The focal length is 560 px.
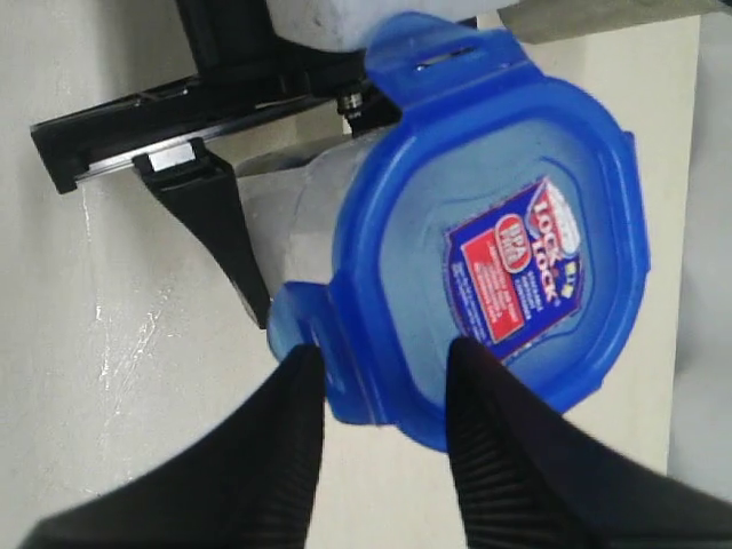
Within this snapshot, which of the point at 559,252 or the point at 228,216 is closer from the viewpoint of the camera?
the point at 559,252

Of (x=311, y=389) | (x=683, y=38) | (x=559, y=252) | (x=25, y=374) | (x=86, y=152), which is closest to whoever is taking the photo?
(x=311, y=389)

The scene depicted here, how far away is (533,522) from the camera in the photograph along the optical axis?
6.1cm

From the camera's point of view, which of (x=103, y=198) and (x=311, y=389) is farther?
(x=103, y=198)

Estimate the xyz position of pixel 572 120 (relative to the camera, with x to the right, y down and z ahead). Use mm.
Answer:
(47, -29, 128)

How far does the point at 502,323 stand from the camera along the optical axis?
12.5 cm

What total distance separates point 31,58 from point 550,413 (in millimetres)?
229

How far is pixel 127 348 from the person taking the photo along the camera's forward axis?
0.248 meters

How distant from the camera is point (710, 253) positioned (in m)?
0.457

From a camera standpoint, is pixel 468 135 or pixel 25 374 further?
pixel 25 374

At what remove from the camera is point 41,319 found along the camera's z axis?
0.230 m

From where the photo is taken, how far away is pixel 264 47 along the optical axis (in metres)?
0.157

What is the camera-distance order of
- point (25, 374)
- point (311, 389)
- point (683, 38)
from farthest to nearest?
point (683, 38), point (25, 374), point (311, 389)

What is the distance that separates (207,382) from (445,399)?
180 millimetres

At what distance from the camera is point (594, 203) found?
136mm

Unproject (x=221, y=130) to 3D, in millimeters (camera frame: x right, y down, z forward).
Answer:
(-44, -37, 174)

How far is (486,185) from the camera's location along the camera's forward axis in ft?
0.391

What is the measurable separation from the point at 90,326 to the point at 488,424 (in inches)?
8.08

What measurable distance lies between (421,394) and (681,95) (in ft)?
1.395

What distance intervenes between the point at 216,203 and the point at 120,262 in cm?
9.8

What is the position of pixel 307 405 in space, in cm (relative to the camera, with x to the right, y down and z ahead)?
(-1.0, 2.6, 9.4)

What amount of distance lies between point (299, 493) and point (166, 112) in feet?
0.395

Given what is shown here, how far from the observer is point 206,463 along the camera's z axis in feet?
0.231
